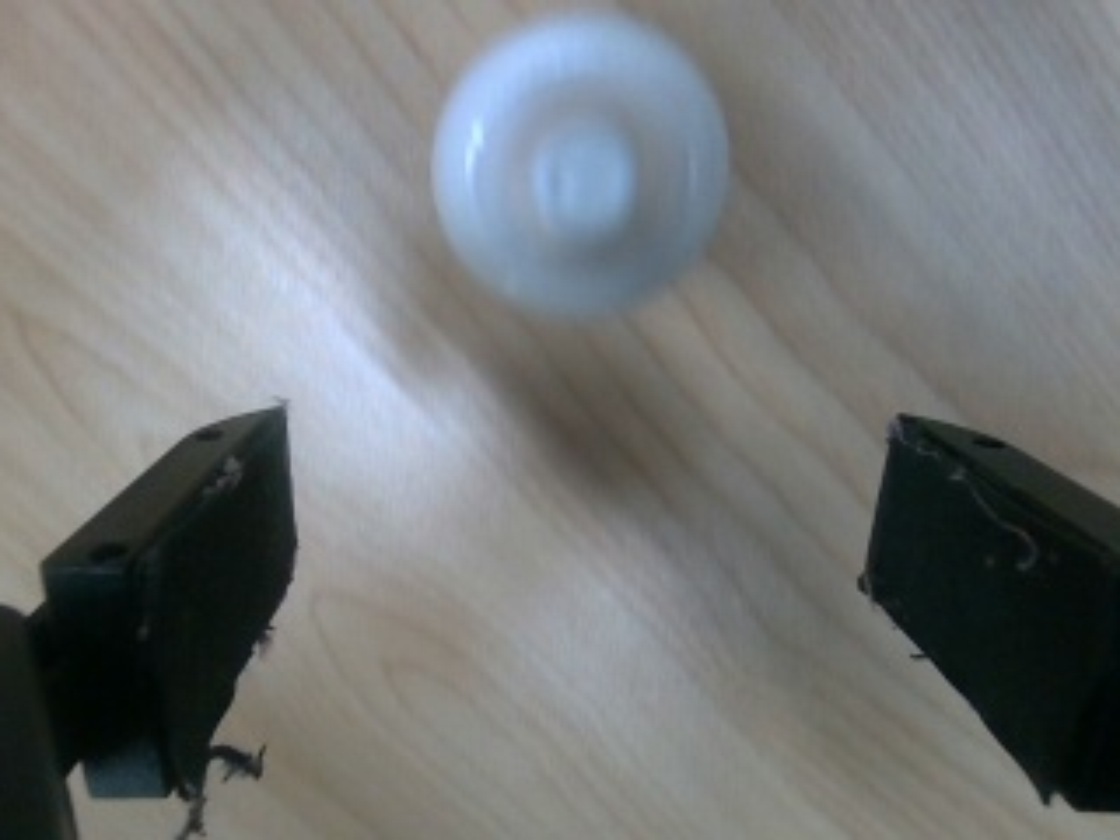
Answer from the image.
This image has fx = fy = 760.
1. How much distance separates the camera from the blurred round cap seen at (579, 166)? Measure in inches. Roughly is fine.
Around 5 in.
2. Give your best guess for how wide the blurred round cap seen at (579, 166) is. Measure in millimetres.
Around 47 mm.
